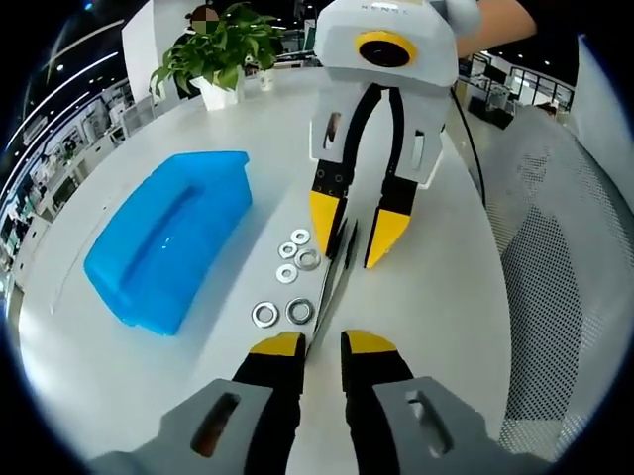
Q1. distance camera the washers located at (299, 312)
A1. 13cm.

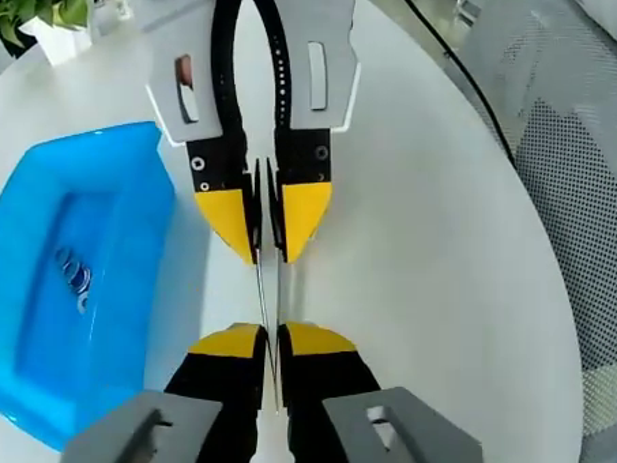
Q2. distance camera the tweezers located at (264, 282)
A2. 14cm.

